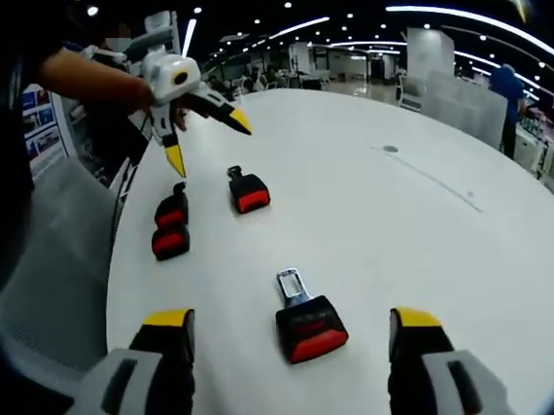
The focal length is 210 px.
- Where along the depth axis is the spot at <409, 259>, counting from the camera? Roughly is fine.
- The depth of the spot at <409, 259> is 19 centimeters.
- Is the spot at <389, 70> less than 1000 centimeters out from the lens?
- Yes
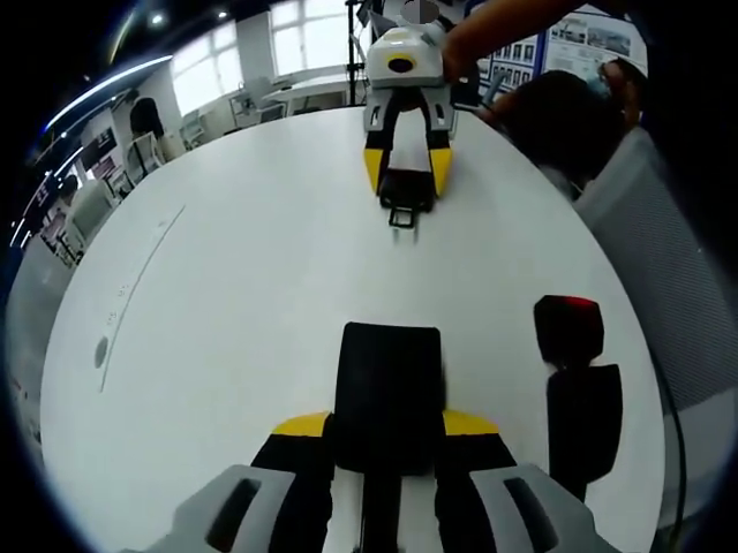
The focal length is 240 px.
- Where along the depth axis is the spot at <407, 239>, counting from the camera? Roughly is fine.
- The depth of the spot at <407, 239> is 20 centimeters.
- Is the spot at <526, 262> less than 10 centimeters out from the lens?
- No
